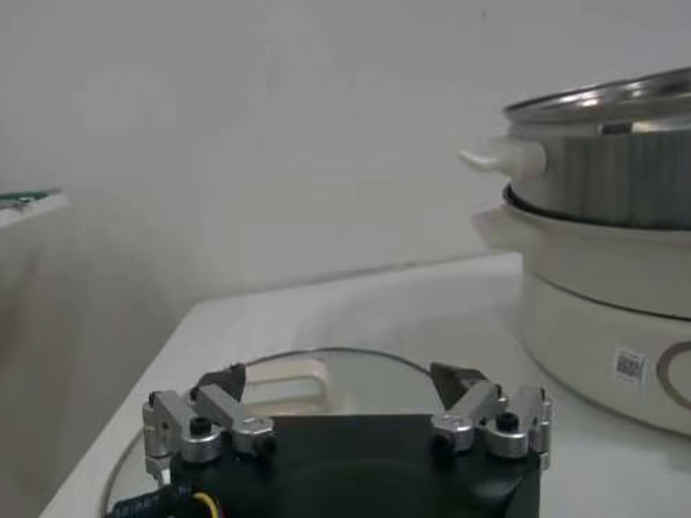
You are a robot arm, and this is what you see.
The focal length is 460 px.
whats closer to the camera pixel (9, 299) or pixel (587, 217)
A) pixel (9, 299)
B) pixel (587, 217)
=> B) pixel (587, 217)
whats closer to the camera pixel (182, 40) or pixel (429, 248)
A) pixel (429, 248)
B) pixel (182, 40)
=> B) pixel (182, 40)
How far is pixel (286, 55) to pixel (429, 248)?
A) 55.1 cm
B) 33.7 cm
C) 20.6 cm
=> B) 33.7 cm
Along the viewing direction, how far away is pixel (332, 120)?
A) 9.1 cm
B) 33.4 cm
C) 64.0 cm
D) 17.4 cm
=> C) 64.0 cm
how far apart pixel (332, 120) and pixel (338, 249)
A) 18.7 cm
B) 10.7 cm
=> A) 18.7 cm
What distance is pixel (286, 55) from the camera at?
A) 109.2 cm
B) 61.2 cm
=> B) 61.2 cm
